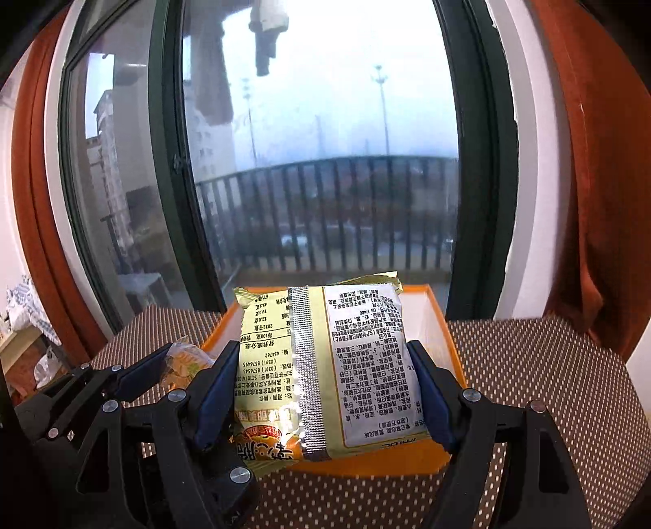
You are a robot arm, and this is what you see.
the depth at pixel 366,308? 11.3cm
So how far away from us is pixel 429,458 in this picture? 18.2cm
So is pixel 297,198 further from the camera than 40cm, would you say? yes
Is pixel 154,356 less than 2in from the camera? no
